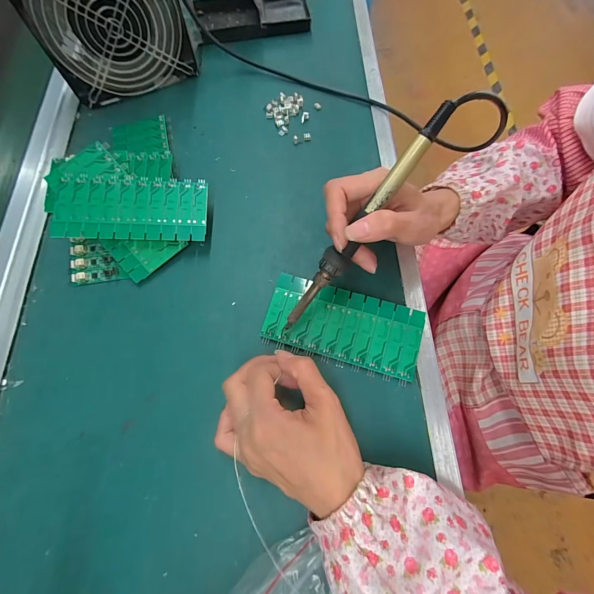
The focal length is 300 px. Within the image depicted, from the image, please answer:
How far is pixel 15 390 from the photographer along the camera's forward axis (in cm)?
26.9

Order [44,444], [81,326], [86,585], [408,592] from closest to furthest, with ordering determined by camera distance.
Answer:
[408,592]
[86,585]
[44,444]
[81,326]

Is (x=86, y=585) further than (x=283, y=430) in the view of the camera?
Yes

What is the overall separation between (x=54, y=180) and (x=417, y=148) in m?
0.330

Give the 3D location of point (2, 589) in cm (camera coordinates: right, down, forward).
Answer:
(-21.3, 21.2, 22.1)

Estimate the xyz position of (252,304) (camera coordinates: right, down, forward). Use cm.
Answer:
(-4.2, 0.8, 29.3)

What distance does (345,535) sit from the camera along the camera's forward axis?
0.179 m

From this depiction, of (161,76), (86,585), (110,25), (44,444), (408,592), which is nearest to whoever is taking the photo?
(408,592)

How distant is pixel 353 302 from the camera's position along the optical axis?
0.916 feet

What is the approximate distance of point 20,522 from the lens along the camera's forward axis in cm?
23.6

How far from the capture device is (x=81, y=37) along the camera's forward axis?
321 mm

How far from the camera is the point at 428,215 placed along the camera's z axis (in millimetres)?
242

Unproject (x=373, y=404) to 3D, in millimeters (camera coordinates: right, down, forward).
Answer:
(65, 92, 259)

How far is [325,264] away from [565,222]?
0.659 feet

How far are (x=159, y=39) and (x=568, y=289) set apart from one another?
482 millimetres

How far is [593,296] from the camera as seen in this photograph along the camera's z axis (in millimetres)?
217

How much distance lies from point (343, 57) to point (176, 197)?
31.1 centimetres

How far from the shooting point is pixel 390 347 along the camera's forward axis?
0.268 m

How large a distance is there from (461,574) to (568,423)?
0.151 m

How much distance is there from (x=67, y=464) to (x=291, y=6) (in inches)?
24.49

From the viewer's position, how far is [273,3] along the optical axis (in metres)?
0.446

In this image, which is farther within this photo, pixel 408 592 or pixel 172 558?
pixel 172 558
